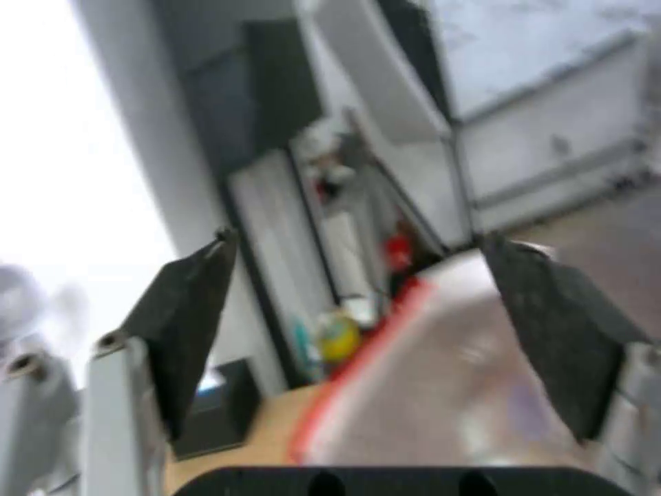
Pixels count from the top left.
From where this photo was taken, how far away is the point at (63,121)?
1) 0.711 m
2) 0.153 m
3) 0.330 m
1
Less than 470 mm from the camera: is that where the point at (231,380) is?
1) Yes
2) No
2
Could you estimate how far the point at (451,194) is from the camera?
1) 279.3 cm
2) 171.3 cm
1
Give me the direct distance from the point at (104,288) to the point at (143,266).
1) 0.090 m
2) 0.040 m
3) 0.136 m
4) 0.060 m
3
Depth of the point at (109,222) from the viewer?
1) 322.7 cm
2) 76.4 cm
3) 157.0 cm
2
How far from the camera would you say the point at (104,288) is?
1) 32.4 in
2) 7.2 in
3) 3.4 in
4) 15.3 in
1
